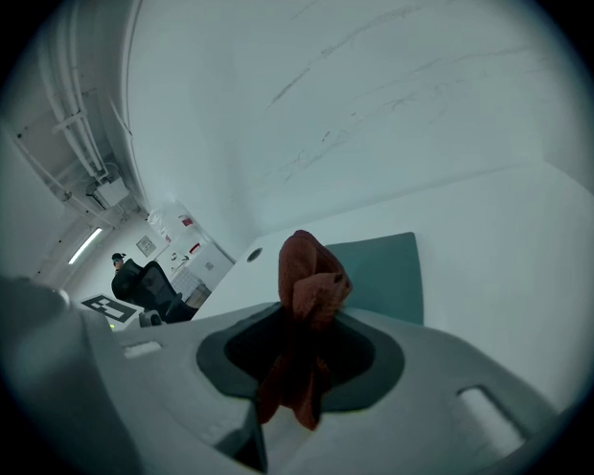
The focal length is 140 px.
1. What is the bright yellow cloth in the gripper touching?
The cloth in the gripper is reddish-brown, not bright yellow.
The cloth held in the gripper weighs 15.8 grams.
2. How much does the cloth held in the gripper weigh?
15.8 grams
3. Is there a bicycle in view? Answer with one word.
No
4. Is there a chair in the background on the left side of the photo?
Yes, there is a dark chair in the background on the left.
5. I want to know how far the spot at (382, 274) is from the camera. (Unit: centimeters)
16.4 cm
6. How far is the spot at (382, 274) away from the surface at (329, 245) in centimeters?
12.2 cm
